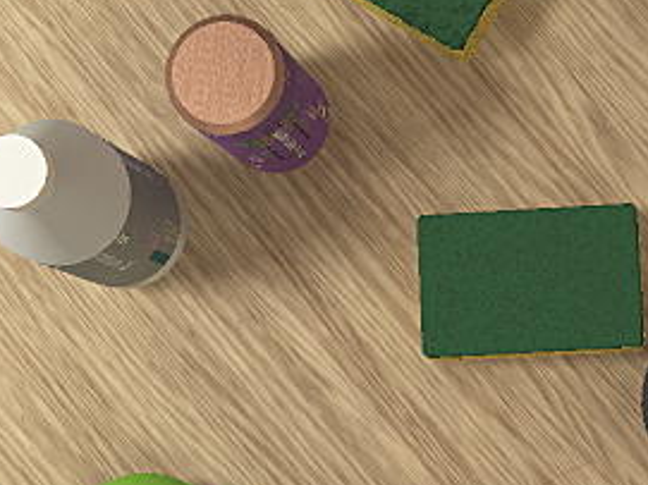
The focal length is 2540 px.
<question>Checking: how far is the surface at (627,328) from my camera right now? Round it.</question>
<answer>117 centimetres</answer>
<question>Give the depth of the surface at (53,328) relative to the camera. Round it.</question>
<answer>125 centimetres</answer>
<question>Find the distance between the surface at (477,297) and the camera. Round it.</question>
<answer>118 centimetres</answer>
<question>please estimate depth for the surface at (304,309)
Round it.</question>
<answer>123 centimetres</answer>
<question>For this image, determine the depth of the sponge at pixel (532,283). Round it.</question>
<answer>118 centimetres</answer>
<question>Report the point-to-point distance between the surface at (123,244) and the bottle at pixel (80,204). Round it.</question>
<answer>6 centimetres</answer>
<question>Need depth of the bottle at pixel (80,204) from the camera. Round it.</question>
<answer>109 centimetres</answer>
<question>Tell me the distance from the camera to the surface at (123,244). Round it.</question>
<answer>114 centimetres</answer>
